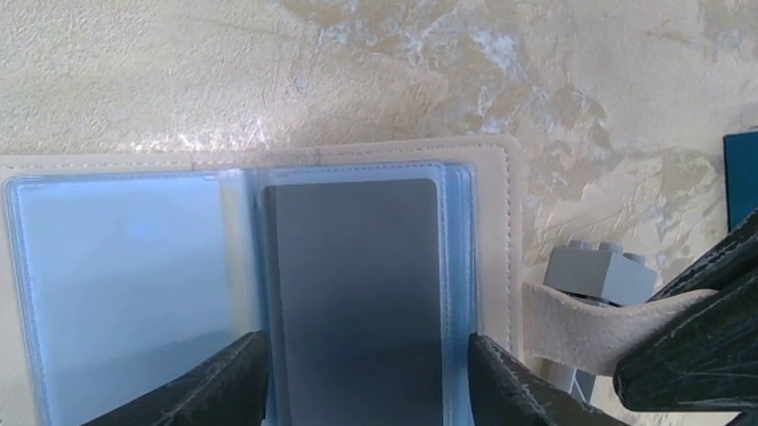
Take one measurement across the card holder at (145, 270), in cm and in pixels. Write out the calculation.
Real size ≈ 12.3 cm
Edges: (23, 331), (476, 319)
Size in the image = √((476 − 23)² + (331 − 319)²) = 453 px
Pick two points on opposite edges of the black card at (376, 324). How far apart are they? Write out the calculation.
Real size ≈ 5.2 cm
Edges: (271, 328), (440, 323)
Size in the image = √((440 − 271)² + (328 − 323)²) = 169 px
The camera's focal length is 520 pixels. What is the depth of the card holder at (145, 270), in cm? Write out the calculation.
Depth = focal length × real size ÷ size in the image = 520 × 12.3 ÷ 453 = 14.1 cm
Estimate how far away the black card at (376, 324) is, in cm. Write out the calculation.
Depth = focal length × real size ÷ size in the image = 520 × 5.2 ÷ 169 = 16.0 cm
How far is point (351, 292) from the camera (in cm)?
14.9
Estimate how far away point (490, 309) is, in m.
0.144
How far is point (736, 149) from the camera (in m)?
0.284
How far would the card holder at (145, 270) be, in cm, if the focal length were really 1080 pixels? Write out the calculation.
Depth = focal length × real size ÷ size in the image = 1080 × 12.3 ÷ 453 = 29.3 cm
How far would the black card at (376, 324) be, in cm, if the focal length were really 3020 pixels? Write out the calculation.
Depth = focal length × real size ÷ size in the image = 3020 × 5.2 ÷ 169 = 92.9 cm
